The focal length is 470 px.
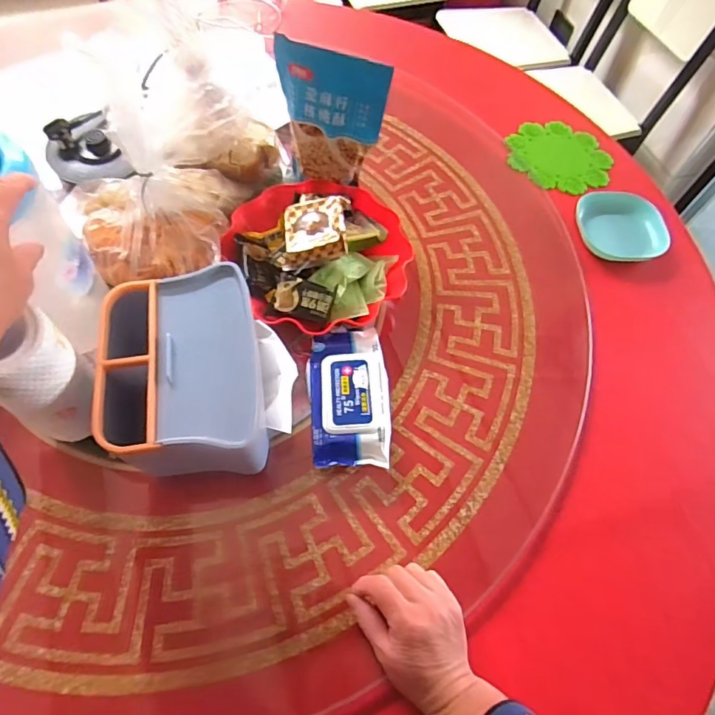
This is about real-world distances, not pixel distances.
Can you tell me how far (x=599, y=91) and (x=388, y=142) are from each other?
3.845 feet

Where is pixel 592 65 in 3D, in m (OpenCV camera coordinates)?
(0.794, -0.989, 1.584)

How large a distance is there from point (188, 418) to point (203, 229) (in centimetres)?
26.4

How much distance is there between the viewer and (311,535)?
19.64 inches

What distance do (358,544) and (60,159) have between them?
698 mm

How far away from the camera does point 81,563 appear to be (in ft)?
1.539

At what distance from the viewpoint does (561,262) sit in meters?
0.692

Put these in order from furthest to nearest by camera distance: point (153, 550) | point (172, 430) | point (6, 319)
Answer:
point (153, 550) > point (172, 430) > point (6, 319)

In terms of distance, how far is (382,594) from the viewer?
422 mm

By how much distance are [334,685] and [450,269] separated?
58.2 centimetres

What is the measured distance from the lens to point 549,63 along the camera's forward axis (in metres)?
1.622

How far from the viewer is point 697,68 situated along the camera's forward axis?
1290mm

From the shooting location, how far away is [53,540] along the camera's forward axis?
1.570ft

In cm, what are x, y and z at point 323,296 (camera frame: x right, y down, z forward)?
(-4.1, -7.3, 55.7)

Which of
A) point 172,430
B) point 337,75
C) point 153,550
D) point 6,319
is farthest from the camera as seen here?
point 337,75

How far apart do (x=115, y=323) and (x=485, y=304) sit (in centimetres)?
45.6

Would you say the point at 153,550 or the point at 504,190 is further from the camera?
the point at 504,190

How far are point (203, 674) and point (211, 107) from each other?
615mm

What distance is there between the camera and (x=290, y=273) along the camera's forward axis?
1.858 feet

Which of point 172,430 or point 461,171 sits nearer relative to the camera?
point 172,430

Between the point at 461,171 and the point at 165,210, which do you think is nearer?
the point at 165,210

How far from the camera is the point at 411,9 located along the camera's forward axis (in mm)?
1765

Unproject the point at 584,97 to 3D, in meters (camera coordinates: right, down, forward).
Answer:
(0.753, -0.860, 1.550)
